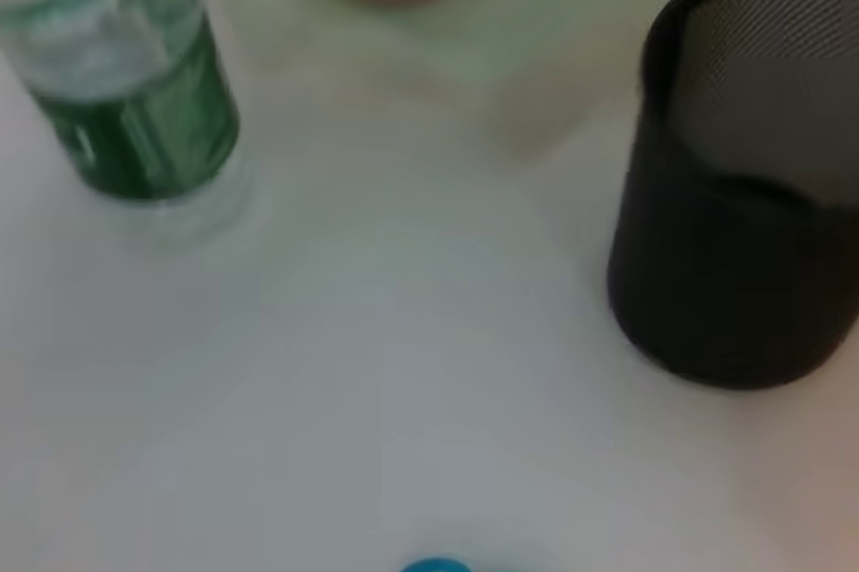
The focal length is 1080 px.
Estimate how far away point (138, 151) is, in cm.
32.8
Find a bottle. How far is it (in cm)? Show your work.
Pixel: (124, 76)
Edges: (55, 128), (224, 74)
Apparent size = sqrt((224 - 55)^2 + (128 - 74)^2) = 177 px
Real size: about 5.4 cm
Distance = focal length * real size / apparent size = 1080 * 5.4 / 177 = 32.9 cm
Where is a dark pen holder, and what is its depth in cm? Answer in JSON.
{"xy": [795, 151], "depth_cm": 32.6}
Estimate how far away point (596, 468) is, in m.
0.331
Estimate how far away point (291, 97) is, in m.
0.399
